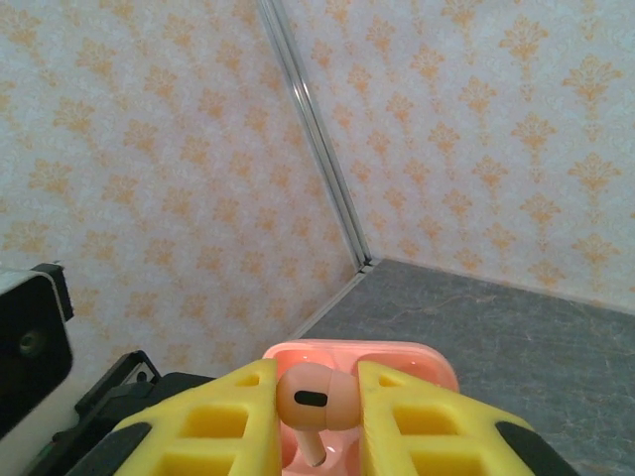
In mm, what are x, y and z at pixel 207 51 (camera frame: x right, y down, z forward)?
(-201, -325, 681)

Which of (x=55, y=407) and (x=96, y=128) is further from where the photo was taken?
(x=96, y=128)

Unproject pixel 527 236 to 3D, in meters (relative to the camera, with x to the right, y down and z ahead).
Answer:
(0.340, 0.003, 0.637)

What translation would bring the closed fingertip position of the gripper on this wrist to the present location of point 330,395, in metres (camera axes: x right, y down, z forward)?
(0.002, -0.002, -0.012)

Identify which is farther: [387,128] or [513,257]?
[387,128]

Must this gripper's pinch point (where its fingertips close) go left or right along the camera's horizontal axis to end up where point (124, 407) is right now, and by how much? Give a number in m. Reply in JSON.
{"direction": "left", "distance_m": 0.072}

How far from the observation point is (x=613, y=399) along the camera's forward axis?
47.6 centimetres

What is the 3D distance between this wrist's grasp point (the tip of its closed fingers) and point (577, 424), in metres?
0.522

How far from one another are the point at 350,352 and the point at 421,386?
3.6cm

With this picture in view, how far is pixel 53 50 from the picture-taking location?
0.540m

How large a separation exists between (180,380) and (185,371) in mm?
645

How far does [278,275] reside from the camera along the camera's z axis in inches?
33.23

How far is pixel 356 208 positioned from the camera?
920 millimetres

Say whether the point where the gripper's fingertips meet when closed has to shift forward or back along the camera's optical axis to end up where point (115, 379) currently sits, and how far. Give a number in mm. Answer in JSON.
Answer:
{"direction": "forward", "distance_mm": 78}

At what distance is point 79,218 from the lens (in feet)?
1.929

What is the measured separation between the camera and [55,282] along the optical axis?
0.132 meters

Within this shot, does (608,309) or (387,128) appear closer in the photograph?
(608,309)

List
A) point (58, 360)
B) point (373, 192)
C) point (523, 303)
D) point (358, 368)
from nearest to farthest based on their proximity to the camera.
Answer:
point (358, 368) < point (58, 360) < point (523, 303) < point (373, 192)

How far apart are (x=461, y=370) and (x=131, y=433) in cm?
60.6

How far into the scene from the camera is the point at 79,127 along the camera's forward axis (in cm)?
57.3

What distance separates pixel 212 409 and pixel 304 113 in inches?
31.45

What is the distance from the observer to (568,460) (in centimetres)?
43.8

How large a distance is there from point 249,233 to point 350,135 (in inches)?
11.39

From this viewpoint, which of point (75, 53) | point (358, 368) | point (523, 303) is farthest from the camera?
point (523, 303)

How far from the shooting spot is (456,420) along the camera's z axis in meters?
0.067

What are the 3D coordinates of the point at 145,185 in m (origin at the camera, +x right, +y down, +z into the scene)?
(-0.294, -0.082, 0.644)
